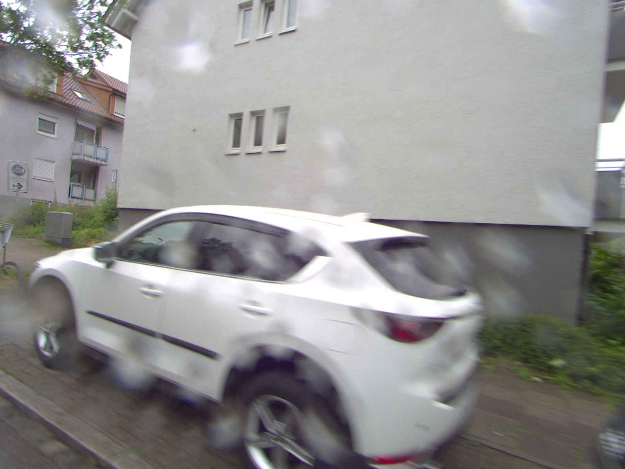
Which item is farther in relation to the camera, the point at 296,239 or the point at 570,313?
the point at 570,313

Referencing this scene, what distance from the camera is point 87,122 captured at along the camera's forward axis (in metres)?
26.9

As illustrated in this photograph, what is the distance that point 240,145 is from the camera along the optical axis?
32.4 feet

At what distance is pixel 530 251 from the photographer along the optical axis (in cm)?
641

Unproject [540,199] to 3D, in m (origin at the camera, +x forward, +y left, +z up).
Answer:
(6.37, -3.69, 0.54)

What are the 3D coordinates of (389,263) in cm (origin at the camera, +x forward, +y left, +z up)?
(213, -42, -15)

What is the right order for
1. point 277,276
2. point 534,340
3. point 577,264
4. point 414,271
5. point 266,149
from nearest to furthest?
point 414,271 → point 277,276 → point 534,340 → point 577,264 → point 266,149

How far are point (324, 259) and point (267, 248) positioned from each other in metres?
0.44

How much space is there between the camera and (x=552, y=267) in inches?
246

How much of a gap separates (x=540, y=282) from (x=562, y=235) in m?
0.79

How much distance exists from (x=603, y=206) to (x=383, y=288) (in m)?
6.45

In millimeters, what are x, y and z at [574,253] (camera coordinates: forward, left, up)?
(6149, -4098, -288)

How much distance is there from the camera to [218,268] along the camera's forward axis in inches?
106

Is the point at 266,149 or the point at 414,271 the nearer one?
the point at 414,271

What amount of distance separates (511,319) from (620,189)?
3.23m

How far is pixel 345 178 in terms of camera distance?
8.07 meters

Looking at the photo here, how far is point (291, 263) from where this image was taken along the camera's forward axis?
2.48m

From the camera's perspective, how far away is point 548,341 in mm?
5161

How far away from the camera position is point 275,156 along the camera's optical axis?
29.5 feet

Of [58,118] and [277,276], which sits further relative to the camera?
[58,118]

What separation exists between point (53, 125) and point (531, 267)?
102 ft

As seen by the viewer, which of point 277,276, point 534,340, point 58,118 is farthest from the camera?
point 58,118

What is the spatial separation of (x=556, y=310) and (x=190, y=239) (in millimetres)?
5932
